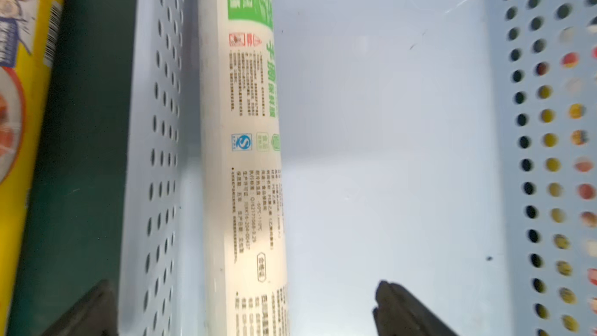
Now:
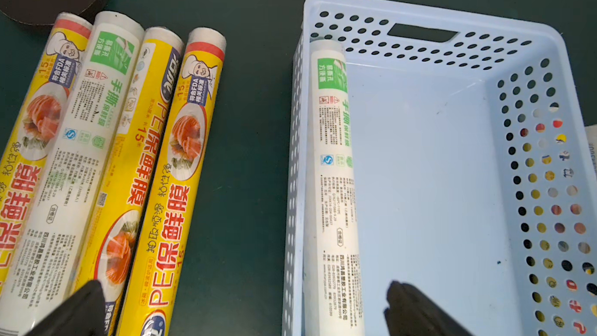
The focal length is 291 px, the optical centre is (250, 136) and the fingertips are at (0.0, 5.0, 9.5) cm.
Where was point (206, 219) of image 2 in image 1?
[54, 242]
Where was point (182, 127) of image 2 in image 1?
out of view
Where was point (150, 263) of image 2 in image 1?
out of view
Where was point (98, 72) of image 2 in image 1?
out of view
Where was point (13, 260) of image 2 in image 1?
out of view
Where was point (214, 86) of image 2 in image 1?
[38, 32]
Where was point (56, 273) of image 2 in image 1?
out of view
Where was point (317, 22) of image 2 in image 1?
out of view
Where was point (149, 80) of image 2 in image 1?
out of view
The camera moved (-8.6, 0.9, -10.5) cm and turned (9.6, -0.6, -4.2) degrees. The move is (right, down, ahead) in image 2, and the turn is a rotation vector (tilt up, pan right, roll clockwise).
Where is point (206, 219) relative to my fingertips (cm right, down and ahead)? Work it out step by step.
In image 1: (54, 242)
Lens distortion: small
With the camera's turn undone = (54, 242) rotated by (-9.6, 0.6, 4.2) degrees = (34, 284)
Disparity in x = 34 - 206 = -172 px
Pixels from centre = 34 - 250 = -216 px
Depth = (focal length · move right - pixels from centre · move ahead) / disparity = (291 · (-8.6) - (-216) · (-10.5)) / (-172) = (-2502.6 - 2268) / (-172) = -4770.6 / (-172) = 27.7 cm
Right of the camera ≈ -4.2 cm
Down from the camera ≈ 7.4 cm
Offset = (right, down, depth) - fingertips = (-4.2, 7.4, 27.7) - (0.0, 5.0, 9.5) = (-4.2, 2.4, 18.2) cm
Would the fingertips close on that exact spot? no
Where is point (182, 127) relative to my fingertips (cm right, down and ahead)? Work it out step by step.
In image 1: out of view, so can't triangulate
Depth by eye ≈ 26.6 cm
Right of the camera = (x - centre x) · depth / focal length = (182 - 250) · 26.6 / 291 = -6.2 cm
Down from the camera = (y - centre y) · depth / focal length = (127 - 136) · 26.6 / 291 = -0.8 cm
Offset = (right, down, depth) - fingertips = (-6.2, -0.8, 26.6) - (0.0, 5.0, 9.5) = (-6.2, -5.8, 17.1) cm
Would the fingertips close on that exact spot? no
